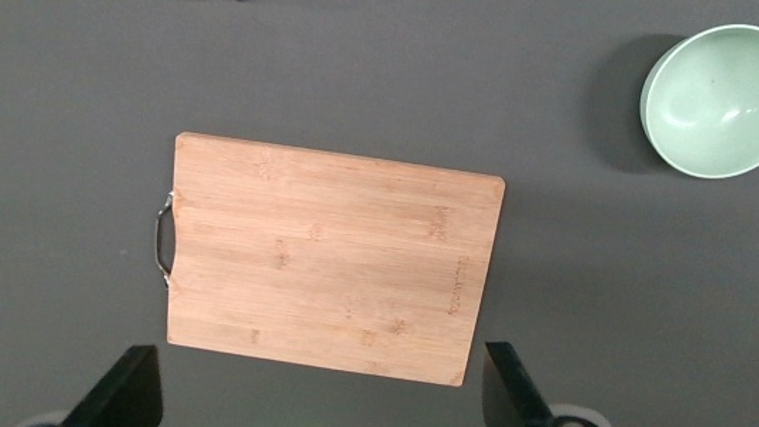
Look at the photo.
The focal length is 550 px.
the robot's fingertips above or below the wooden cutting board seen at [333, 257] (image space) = below
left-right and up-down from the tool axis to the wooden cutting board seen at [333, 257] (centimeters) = left by 2, then down by 6
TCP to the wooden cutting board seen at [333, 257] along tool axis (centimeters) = 41
